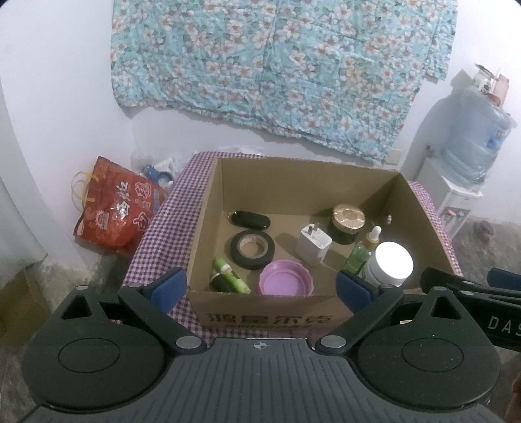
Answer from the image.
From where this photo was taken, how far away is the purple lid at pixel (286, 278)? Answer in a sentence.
Seen from the camera, the purple lid at pixel (286, 278) lies at a depth of 13 inches.
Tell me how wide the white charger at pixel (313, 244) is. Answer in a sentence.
Side to side, the width of the white charger at pixel (313, 244) is about 2 inches.
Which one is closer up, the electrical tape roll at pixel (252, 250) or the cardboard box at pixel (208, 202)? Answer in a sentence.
Between the electrical tape roll at pixel (252, 250) and the cardboard box at pixel (208, 202), the lens is nearest to the cardboard box.
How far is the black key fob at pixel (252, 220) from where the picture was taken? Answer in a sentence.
The distance from the camera to the black key fob at pixel (252, 220) comes out to 15 inches.
